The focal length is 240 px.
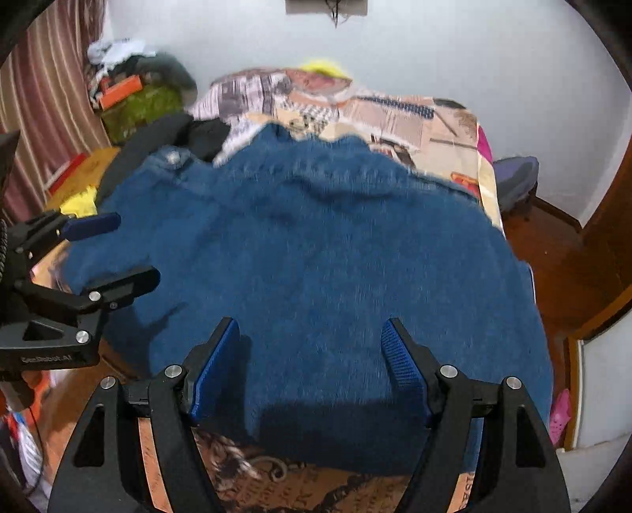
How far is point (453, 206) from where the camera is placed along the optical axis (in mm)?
174

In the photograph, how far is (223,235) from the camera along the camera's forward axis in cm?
20.4

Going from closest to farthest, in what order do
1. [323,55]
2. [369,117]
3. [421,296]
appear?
[421,296] < [369,117] < [323,55]

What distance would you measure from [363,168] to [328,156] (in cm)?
3.3

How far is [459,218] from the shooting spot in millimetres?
170

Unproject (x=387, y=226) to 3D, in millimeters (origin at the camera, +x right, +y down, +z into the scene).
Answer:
(61, -27, 178)

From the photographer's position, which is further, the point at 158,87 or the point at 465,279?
the point at 158,87

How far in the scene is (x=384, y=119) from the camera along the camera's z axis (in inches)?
17.97

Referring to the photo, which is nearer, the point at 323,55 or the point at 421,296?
the point at 421,296

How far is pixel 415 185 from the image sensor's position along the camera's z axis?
183 mm

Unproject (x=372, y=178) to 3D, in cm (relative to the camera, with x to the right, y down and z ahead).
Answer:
(5.3, -6.8, 18.7)

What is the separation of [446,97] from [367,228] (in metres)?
1.311

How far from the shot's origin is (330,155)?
20.0cm

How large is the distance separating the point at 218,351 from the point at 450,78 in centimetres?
143.2

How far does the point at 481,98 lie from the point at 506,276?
1.341 m

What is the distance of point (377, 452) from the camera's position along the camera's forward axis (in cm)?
9.3

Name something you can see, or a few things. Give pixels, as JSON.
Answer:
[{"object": "chair", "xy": [514, 178]}]

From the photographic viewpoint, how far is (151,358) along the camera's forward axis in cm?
14.5
